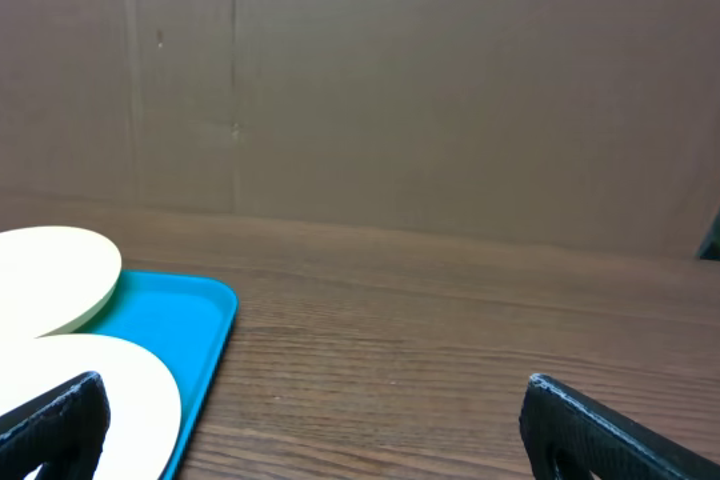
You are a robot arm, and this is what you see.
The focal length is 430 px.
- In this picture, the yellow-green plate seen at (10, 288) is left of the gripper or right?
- Left.
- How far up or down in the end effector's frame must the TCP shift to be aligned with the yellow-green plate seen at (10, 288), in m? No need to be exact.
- Down: 0.15 metres.
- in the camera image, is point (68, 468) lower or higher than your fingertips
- Lower.
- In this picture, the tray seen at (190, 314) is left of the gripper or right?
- Left.
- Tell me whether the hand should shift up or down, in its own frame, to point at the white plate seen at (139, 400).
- Down.
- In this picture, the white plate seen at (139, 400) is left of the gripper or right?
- Left.
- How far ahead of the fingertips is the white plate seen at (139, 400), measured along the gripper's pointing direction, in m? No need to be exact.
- 0.15 metres.
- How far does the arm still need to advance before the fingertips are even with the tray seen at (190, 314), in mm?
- 273 millimetres.
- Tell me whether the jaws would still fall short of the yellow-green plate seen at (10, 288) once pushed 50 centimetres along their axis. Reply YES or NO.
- NO.
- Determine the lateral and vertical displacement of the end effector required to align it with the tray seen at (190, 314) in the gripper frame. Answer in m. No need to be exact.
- Left: 0.12 metres, then down: 0.17 metres.
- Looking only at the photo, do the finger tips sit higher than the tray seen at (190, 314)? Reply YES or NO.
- NO.
